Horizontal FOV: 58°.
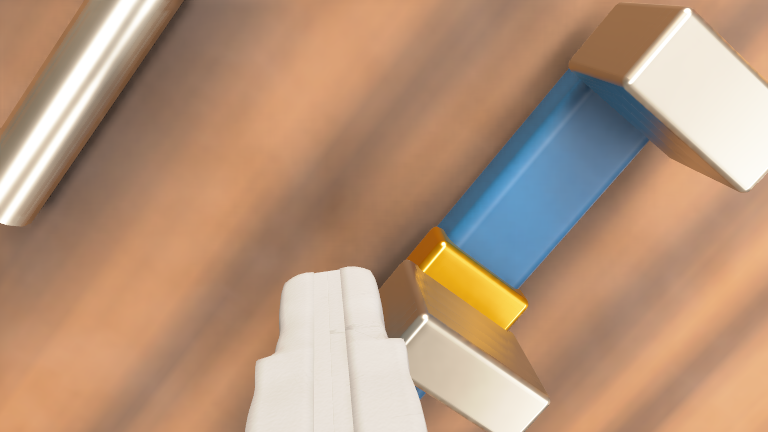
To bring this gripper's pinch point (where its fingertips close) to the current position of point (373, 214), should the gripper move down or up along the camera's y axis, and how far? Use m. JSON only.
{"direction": "up", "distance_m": 0.021}

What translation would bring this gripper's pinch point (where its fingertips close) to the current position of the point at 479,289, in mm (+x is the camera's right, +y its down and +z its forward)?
(38, -1, 17)

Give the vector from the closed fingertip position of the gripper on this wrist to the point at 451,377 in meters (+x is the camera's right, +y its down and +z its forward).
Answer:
(0.028, 0.016, -0.010)

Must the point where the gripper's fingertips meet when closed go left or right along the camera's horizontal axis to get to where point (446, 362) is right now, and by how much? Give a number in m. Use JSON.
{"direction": "right", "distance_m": 0.026}

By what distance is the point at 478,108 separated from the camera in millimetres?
191

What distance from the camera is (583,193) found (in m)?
0.18

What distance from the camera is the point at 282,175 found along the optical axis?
0.19m

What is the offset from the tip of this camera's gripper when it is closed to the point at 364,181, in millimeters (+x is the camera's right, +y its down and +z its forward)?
(7, -30, 28)

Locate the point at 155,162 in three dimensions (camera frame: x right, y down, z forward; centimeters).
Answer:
(-6.1, -1.4, 18.7)

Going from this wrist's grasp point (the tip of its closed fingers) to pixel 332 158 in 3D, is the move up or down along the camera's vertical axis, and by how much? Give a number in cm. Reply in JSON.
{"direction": "up", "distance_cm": 3.6}

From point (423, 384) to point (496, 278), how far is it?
4.1 centimetres

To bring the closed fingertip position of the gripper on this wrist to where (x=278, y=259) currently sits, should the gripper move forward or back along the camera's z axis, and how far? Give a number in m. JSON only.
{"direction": "forward", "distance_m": 0.032}

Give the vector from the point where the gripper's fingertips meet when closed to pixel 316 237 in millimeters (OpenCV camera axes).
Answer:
(-7, -15, 31)

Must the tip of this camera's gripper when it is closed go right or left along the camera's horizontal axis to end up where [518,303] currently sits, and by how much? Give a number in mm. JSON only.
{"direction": "right", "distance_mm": 48}

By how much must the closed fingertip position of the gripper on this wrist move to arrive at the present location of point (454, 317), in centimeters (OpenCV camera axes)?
(2.9, 0.3, -0.3)

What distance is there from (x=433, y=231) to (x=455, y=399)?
4.8 cm

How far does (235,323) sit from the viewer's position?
204mm

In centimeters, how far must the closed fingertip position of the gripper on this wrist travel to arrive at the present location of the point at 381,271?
3.9

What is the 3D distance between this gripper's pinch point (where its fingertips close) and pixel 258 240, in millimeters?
40

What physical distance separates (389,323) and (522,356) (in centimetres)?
3.8
